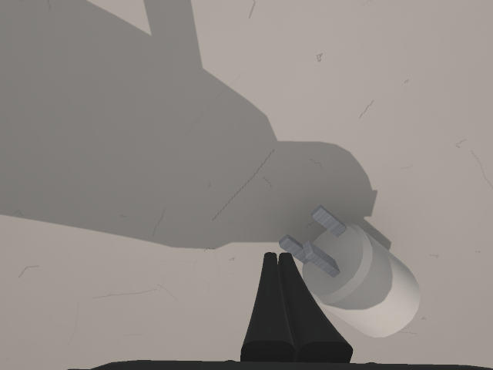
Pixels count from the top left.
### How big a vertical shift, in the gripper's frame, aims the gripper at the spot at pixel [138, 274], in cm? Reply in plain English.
Nudge it 3.5 centimeters down.

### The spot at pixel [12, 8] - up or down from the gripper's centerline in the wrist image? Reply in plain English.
In the picture, up.

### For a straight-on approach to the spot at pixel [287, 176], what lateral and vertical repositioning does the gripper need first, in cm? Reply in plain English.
About 0.7 centimeters to the right and 2.5 centimeters up.

